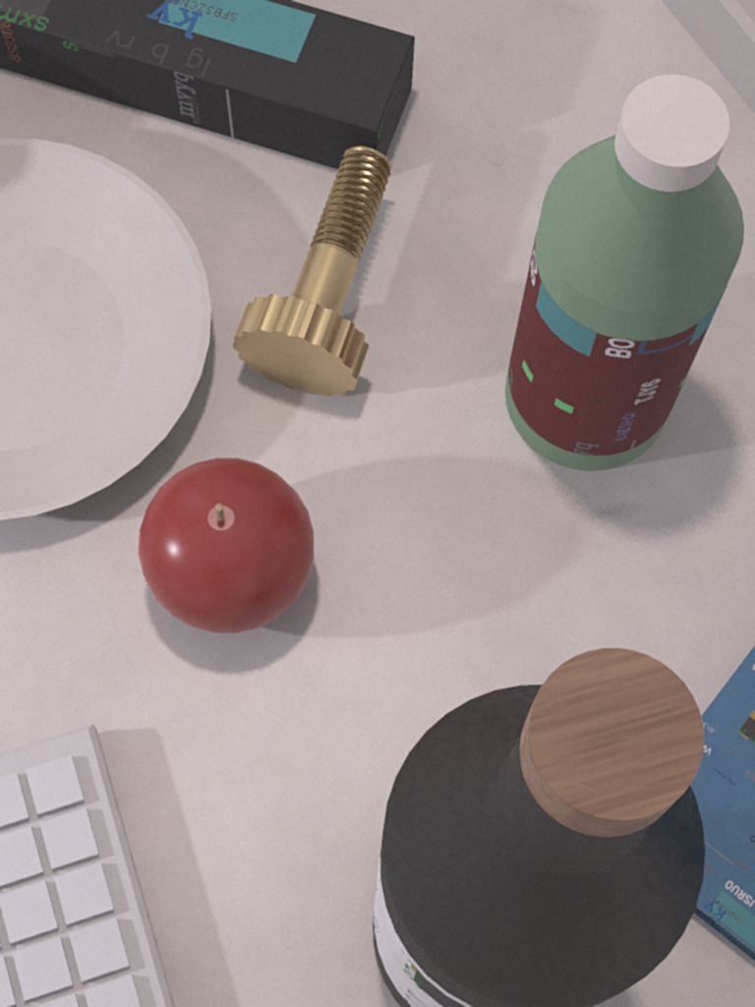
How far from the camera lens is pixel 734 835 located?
57.0 cm

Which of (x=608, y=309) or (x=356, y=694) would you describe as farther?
(x=356, y=694)

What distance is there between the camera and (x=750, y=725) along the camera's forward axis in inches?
22.95

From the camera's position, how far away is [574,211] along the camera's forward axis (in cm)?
50.3

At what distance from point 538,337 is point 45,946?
0.845 ft

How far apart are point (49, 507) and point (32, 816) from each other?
0.355 feet

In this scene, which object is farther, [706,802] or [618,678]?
[706,802]

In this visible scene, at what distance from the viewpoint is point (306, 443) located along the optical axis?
631 mm

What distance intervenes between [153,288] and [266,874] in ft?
0.733

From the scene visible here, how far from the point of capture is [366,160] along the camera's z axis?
637 mm

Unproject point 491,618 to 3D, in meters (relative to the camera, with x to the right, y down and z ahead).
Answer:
(0.041, 0.041, 0.608)

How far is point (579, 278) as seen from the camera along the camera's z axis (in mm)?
508

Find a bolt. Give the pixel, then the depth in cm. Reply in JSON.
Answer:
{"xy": [310, 319], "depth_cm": 59.6}

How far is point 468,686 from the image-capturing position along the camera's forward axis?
59.9 centimetres

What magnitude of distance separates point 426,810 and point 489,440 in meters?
0.274

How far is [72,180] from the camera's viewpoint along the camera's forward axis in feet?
2.129

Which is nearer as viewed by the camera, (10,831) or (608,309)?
(608,309)

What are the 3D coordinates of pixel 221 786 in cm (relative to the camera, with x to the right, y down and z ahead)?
(-5.4, 9.8, 58.5)
